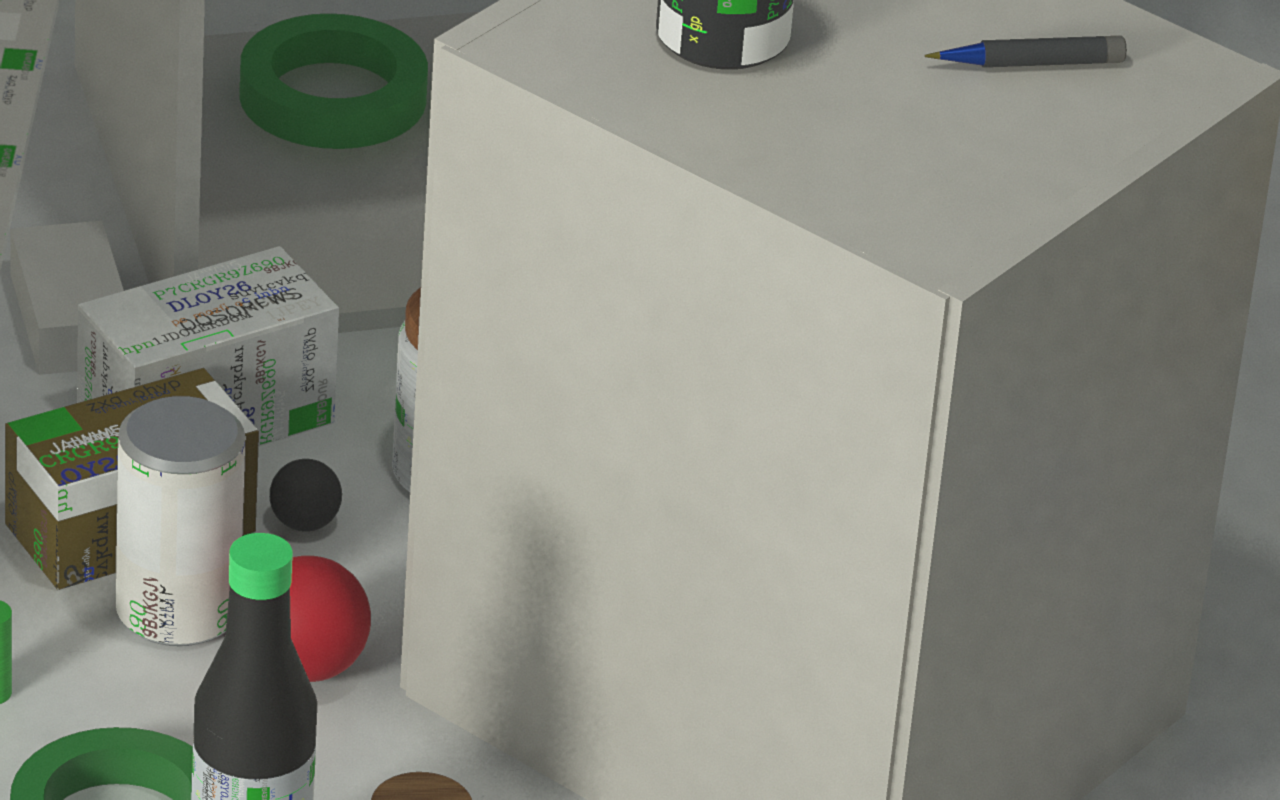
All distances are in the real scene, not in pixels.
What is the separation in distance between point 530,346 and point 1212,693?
0.47 metres

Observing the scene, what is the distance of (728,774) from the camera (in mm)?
2851

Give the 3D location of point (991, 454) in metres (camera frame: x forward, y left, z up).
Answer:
(2.698, -0.167, -0.026)

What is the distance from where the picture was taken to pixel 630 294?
2.74 metres

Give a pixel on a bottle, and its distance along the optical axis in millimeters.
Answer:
[256, 689], 2727 millimeters

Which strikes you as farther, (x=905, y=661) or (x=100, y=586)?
(x=100, y=586)

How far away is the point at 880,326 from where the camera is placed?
2.64 meters

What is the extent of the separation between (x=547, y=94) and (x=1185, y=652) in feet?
1.66

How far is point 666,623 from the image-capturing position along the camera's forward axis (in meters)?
2.83

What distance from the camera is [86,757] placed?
289.9 cm

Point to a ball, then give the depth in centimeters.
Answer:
[305, 494], 307.3 centimeters

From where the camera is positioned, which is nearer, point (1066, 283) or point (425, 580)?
point (1066, 283)

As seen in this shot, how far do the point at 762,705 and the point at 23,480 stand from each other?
1.535 feet

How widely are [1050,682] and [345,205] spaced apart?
2.153 feet

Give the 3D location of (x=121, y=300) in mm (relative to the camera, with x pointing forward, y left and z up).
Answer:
(3125, 286, 55)

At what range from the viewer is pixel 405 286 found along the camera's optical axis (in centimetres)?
327.0

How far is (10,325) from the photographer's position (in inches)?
127.43

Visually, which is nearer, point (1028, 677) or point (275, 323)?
point (1028, 677)

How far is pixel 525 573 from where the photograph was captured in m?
2.88
